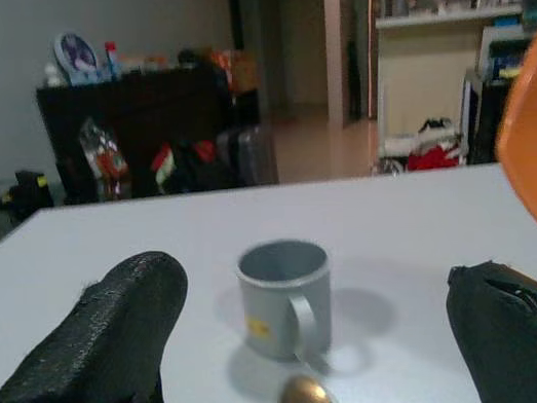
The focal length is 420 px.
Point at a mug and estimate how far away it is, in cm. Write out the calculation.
Pixel: (282, 273)
Opposite edges: (282, 240), (285, 359)
Apparent size = sqrt((285 - 282)^2 + (359 - 240)^2) = 119 px
Physical size: about 10.3 cm
Depth = focal length * physical size / apparent size = 420 * 10.3 / 119 = 36.4 cm
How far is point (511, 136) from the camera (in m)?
0.208
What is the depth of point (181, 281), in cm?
10.0
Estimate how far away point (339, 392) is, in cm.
31.4
